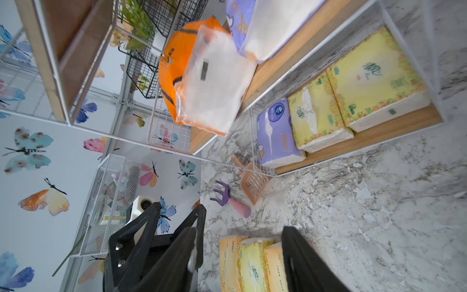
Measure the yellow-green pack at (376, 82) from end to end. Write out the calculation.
Real size ~ 12.6 cm
Opposite edges: (361, 42), (390, 119)
Size in pixels = sqrt((390 - 361)**2 + (119 - 42)**2) = 82 px
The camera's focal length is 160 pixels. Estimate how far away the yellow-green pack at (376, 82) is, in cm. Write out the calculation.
Depth = focal length * real size / size in pixels = 160 * 12.6 / 82 = 24.6 cm
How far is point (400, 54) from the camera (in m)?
0.228
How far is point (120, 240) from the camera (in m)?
0.189
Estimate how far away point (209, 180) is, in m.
0.722
